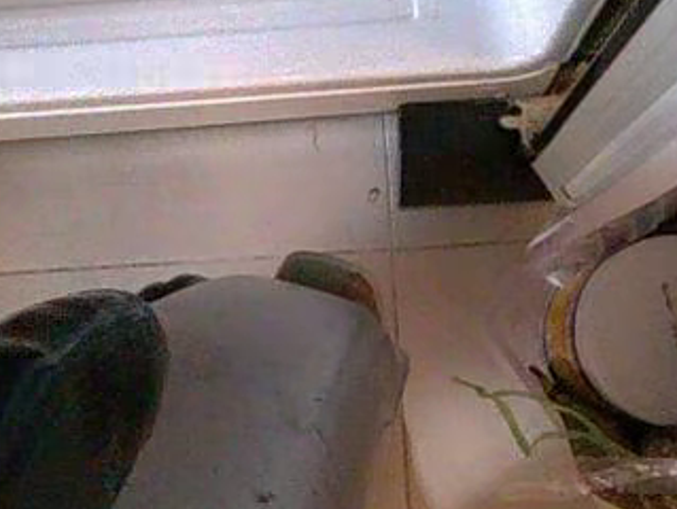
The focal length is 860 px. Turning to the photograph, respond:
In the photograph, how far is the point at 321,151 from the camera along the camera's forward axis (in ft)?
1.853

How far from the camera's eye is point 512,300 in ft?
1.825

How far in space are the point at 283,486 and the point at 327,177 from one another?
0.444m

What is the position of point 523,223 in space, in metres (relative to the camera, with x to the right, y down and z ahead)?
(0.120, -0.020, 0.549)

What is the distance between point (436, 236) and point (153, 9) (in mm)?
221

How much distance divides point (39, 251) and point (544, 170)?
0.335 metres

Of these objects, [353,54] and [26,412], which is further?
[353,54]

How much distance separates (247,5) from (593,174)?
8.21 inches

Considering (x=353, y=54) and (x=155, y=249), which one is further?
(x=155, y=249)

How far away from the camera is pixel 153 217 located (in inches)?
22.87

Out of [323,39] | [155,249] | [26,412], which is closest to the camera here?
[26,412]

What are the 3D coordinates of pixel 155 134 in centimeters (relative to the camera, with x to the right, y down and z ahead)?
(-11.9, -7.9, 57.8)

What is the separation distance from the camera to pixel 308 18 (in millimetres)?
468

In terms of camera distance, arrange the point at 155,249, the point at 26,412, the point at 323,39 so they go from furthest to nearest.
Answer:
the point at 155,249, the point at 323,39, the point at 26,412

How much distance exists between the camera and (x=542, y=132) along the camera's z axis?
505 millimetres

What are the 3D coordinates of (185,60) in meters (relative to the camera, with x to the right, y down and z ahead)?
(-0.082, -0.106, 0.475)

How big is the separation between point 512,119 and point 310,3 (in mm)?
142

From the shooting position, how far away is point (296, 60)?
47.2cm

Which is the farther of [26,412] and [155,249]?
[155,249]

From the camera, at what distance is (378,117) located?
55.8 cm

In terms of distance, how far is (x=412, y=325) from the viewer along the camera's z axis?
569mm

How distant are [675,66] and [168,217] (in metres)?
0.380

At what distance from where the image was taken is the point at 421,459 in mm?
577
